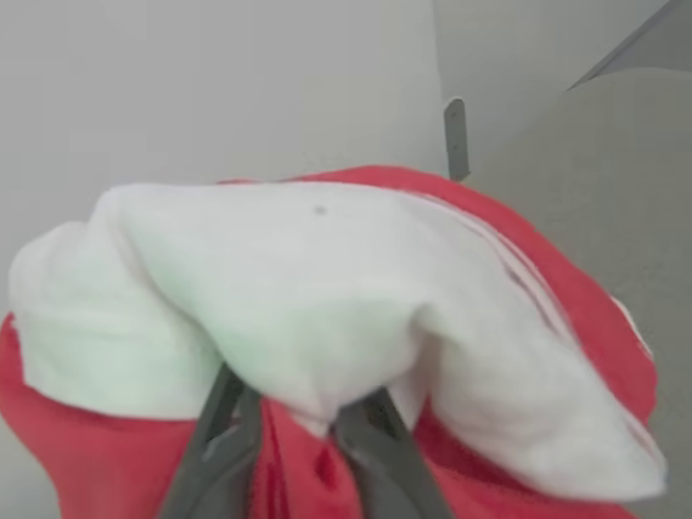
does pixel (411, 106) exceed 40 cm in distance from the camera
Yes.
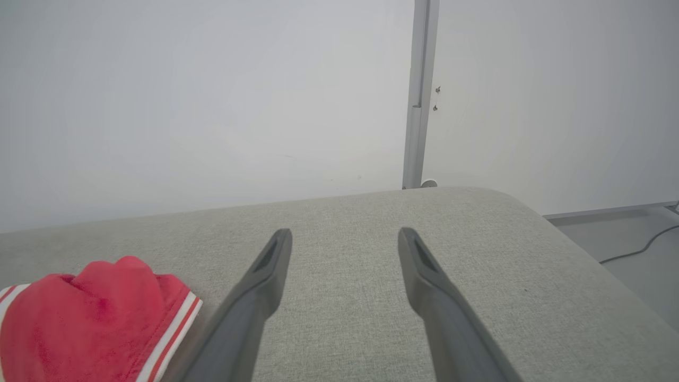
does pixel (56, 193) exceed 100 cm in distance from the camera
No.
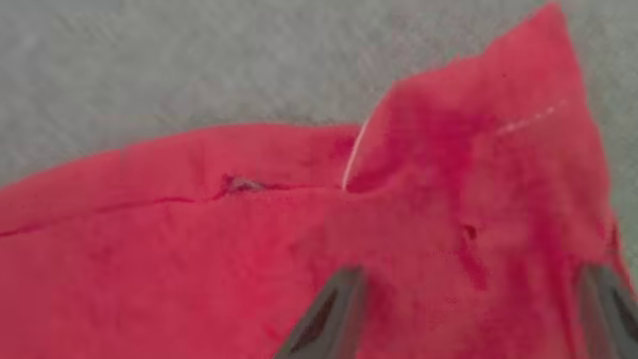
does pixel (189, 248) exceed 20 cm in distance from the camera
No.
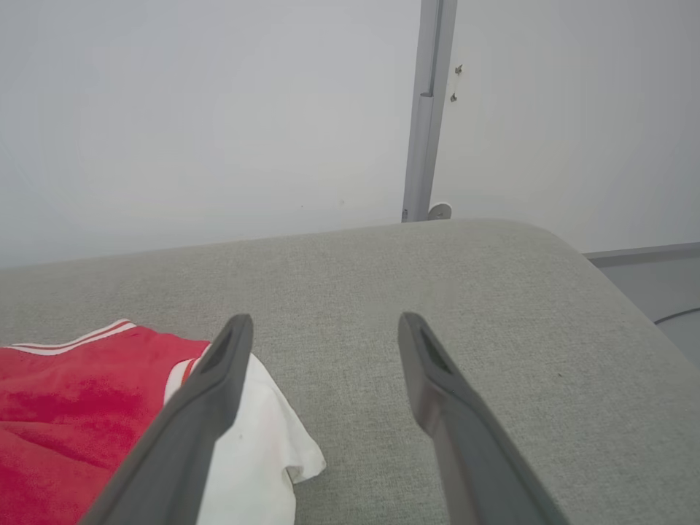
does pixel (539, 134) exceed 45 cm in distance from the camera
Yes.
